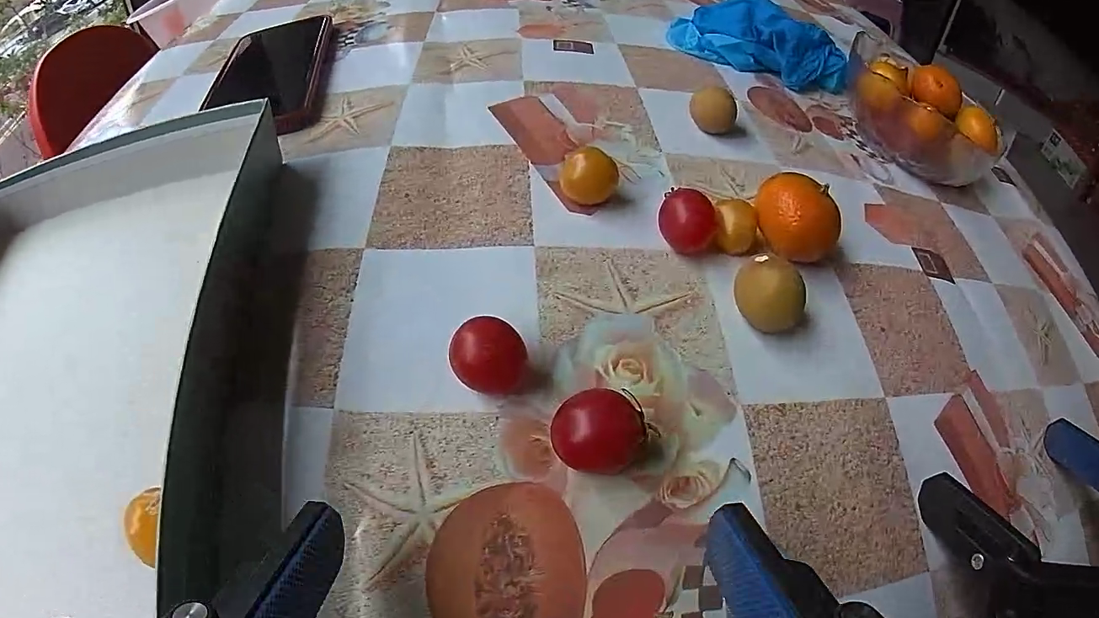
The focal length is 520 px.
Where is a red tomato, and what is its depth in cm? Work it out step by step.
Position in the image: (488, 355)
Edge pixels: (450, 345), (526, 364)
Span in the image = √((526 − 450)² + (364 − 345)²) = 78 px
True span ≈ 2.2 cm
Depth = focal length × true span ÷ span in the image = 520 × 2.2 ÷ 78 = 14.7 cm
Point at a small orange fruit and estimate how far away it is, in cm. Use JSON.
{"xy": [797, 210], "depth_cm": 16.9}
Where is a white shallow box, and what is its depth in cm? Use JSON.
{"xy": [99, 283], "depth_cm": 16.8}
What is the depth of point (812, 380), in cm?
16.1
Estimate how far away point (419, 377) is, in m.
0.157
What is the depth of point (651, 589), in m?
0.126
